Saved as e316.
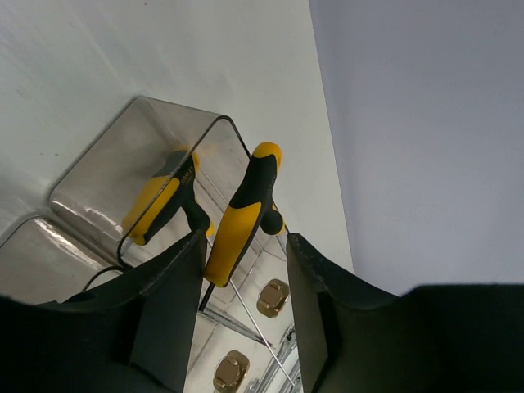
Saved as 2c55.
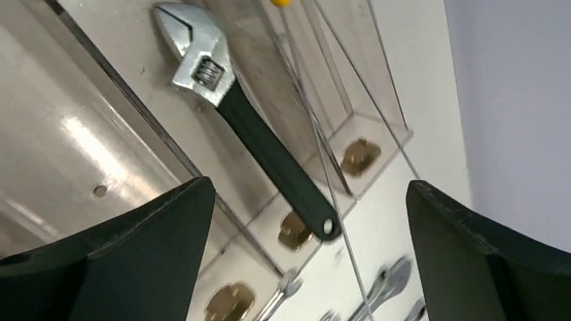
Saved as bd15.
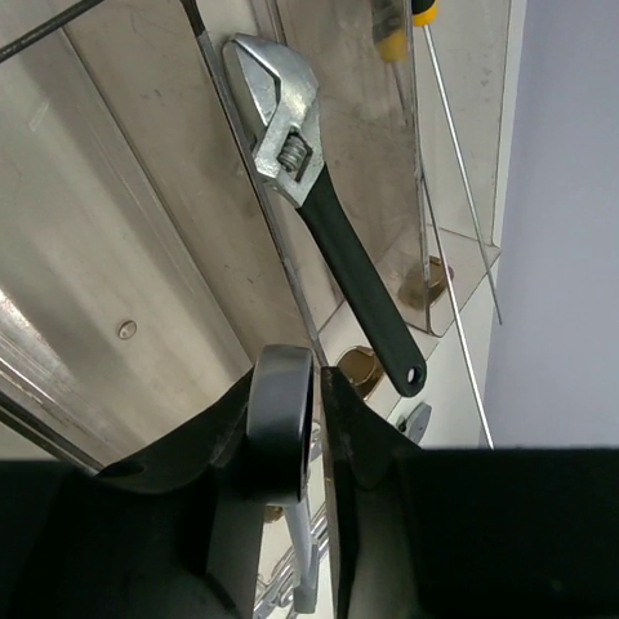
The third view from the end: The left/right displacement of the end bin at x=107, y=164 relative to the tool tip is 0.07 m to the left.
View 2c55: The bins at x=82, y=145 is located 0.15 m from the end effector's fingertips.
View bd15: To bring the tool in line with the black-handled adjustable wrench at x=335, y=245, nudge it right.
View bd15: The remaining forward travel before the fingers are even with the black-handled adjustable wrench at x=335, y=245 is 0.08 m.
